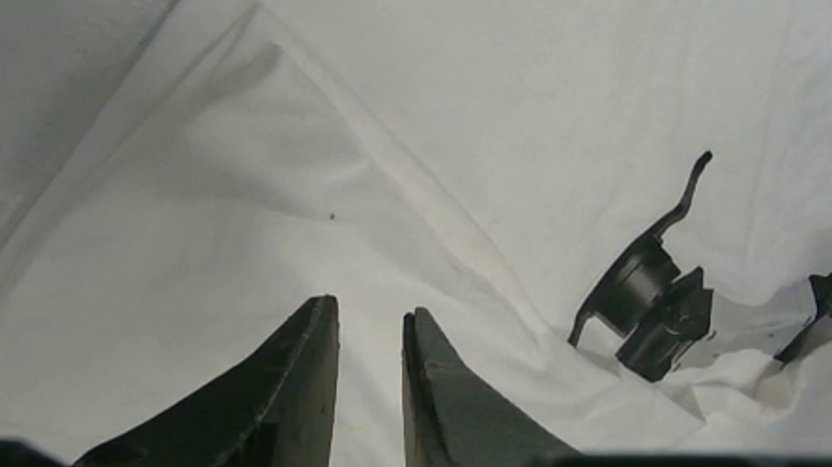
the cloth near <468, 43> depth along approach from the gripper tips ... 4 in
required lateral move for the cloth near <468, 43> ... right
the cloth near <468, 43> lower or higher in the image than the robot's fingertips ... higher
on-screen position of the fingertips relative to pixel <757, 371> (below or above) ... above
